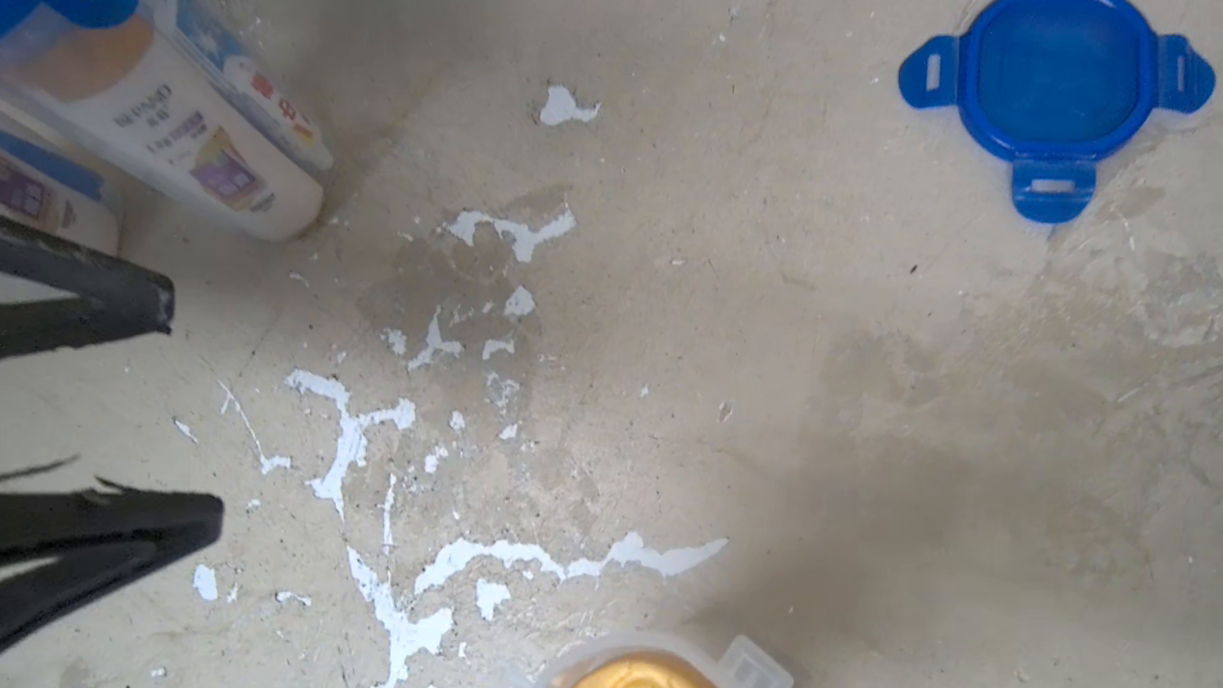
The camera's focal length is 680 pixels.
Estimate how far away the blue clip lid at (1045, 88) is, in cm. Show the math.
Real size: about 9.0 cm
Edges: (982, 145), (1136, 9)
Apparent size = sqrt((1136 - 982)^2 + (145 - 9)^2) = 205 px
Distance from the camera = focal length * real size / apparent size = 680 * 9.0 / 205 = 29.9 cm
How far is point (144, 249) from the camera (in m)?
0.36
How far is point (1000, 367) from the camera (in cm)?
28.8
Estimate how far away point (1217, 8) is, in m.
0.30
